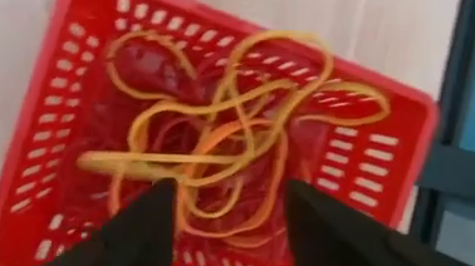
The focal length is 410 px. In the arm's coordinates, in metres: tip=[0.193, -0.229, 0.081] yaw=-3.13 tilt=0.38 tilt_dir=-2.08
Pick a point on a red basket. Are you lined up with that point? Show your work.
Red basket: pixel (42, 212)
Spot straight below the gripper: (187, 169)
Offset right in the image ≈ -0.062 m
Offset up in the image ≈ -0.017 m
Image right, in the arm's axes = (cos(yaw), sin(yaw)) = (cos(-3.13), sin(-3.13)) = (-1.000, -0.012)
Image up, in the arm's axes = (-sin(yaw), cos(yaw)) = (0.012, -1.000)
Move = offset right × image right + offset up × image up = -0.062 × (-1.000, -0.012) + (-0.017) × (0.012, -1.000) = (0.062, 0.018) m
Goal = tip + move = (0.193, -0.229) + (0.062, 0.018) = (0.255, -0.211) m
Distance to move = √(0.062² + 0.018²) = 0.065 m
Lined up (within 0.02 m)? 0.065 ≥ 0.02, so no
